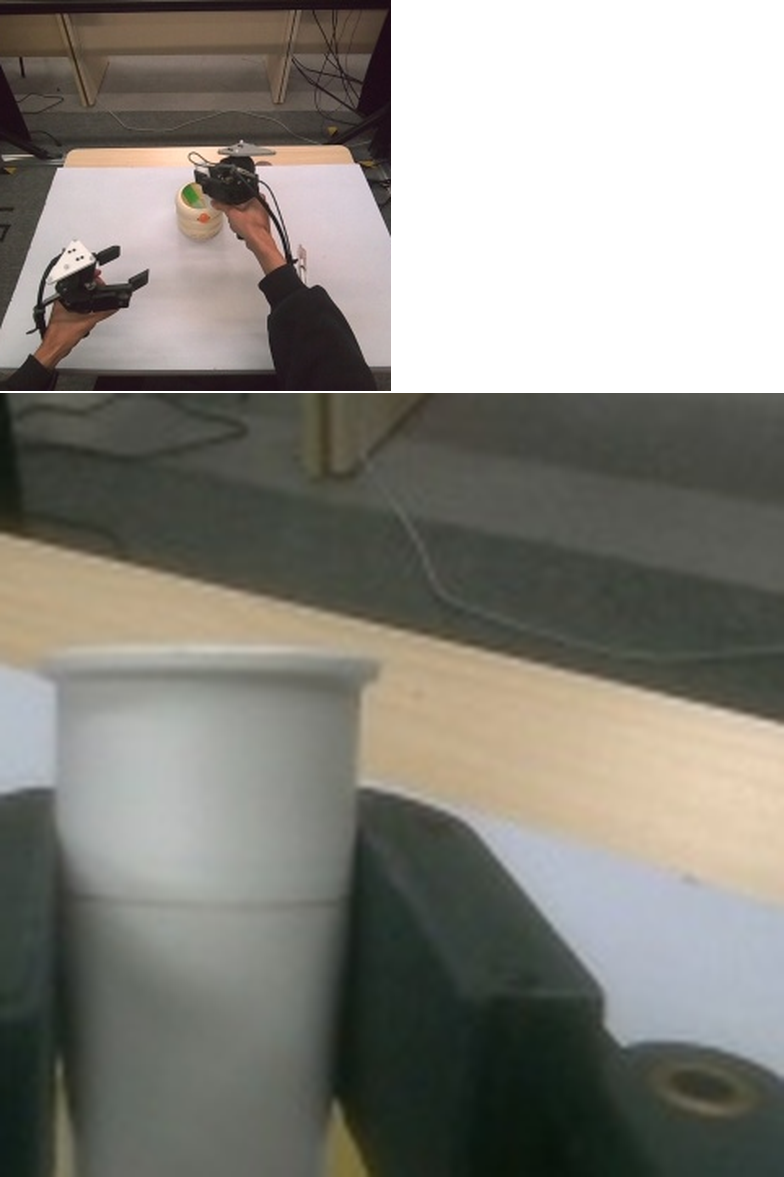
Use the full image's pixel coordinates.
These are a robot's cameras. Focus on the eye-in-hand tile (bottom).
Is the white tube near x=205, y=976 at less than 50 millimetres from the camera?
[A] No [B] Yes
A
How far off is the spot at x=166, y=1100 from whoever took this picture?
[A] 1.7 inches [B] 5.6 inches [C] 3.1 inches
C
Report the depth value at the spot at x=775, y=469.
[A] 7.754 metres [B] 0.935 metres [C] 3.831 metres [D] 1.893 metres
D
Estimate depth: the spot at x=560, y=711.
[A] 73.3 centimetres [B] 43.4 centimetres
B
